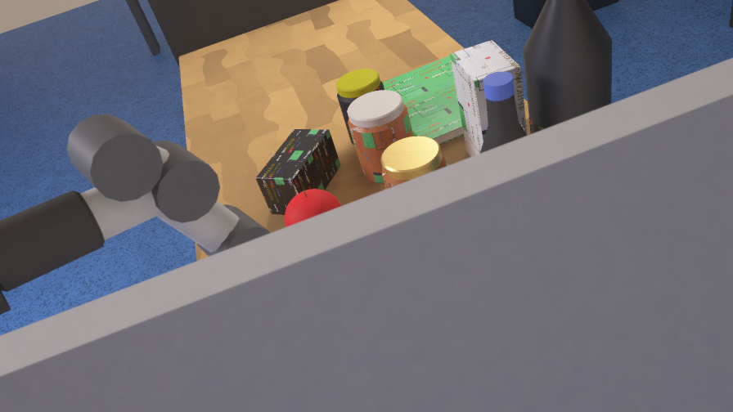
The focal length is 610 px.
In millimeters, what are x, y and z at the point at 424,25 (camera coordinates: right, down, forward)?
(129, -397, 1340)

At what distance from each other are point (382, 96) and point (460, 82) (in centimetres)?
12.2

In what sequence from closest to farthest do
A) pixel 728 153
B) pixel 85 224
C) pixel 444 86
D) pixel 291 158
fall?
1. pixel 728 153
2. pixel 85 224
3. pixel 291 158
4. pixel 444 86

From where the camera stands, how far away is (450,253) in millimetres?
215

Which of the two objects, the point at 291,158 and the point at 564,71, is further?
the point at 291,158

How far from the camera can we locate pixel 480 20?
2749 millimetres

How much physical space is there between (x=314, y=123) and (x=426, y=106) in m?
0.216

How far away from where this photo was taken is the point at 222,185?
1032 millimetres

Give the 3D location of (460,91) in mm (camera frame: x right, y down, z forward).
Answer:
(131, -161, 852)

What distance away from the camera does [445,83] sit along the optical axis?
1.082m

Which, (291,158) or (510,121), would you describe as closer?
(510,121)

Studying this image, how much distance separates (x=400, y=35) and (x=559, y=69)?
0.768 meters

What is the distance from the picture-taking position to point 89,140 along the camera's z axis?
1.455ft

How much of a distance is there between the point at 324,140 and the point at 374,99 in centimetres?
10.4

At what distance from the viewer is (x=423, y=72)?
1.136 meters

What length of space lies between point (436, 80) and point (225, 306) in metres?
0.952

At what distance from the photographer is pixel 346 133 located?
3.492ft

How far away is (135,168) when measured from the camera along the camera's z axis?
0.451 m

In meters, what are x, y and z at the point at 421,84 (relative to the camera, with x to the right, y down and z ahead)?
(0.100, -0.220, 1.101)

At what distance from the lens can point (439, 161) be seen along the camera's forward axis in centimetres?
69.4

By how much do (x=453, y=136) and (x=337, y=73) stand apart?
0.385 meters

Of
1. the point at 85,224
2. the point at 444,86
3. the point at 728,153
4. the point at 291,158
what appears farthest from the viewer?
the point at 444,86

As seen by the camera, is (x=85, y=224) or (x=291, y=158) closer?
(x=85, y=224)
